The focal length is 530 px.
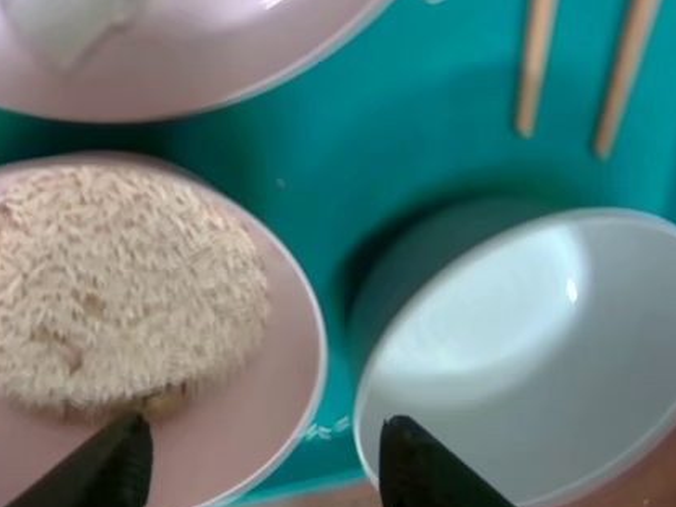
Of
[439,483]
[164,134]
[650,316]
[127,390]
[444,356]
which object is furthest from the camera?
[444,356]

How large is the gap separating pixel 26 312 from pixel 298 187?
94 millimetres

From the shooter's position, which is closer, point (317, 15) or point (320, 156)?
point (317, 15)

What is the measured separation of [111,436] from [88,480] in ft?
0.04

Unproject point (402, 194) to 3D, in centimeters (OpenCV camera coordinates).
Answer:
(2.1, -2.0, 18.3)

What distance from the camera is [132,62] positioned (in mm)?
129

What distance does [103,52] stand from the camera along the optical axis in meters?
0.13

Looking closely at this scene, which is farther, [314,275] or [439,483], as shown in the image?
[314,275]

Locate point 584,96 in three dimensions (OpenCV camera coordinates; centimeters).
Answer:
(8.0, -5.2, 18.5)

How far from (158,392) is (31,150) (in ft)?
0.29

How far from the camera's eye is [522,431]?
219 mm

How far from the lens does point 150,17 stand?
0.13 m

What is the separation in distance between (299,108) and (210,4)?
0.04 m

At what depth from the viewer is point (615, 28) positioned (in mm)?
177

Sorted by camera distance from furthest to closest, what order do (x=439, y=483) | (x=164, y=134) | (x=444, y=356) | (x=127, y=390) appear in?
(x=444, y=356) → (x=127, y=390) → (x=164, y=134) → (x=439, y=483)

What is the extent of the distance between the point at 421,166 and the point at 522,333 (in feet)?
0.28

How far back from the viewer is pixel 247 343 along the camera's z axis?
17.4cm

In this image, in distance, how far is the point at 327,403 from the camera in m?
0.22

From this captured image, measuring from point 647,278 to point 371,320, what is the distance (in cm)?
9.4

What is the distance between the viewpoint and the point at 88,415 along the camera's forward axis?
0.17 meters

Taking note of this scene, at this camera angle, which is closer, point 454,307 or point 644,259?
point 644,259

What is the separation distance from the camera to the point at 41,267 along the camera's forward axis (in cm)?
14.9

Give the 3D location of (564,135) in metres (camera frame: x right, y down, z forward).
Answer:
(0.076, -0.040, 0.190)
